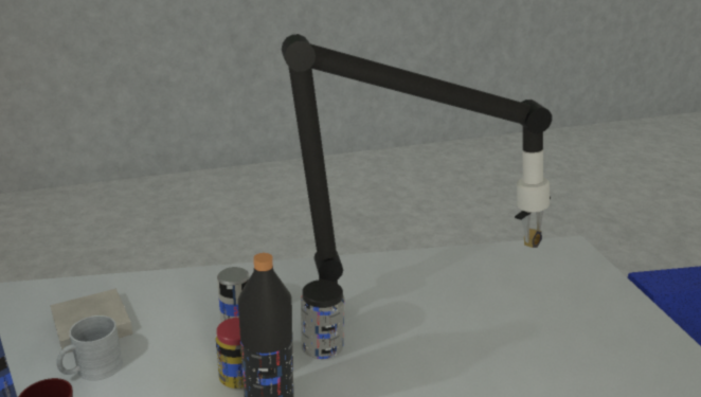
how far away is the mug at pixel column 93, row 354 from the camera in this shot
[m] Just the number. Answer: 1.15
what is distance between the jar at pixel column 322, row 319 and the point at column 202, row 256
[m] Just the number. Answer: 1.76
Say which is more distant from the camera: the point at column 490, row 371 or the bottle at pixel column 266, row 343. Answer: point at column 490, row 371
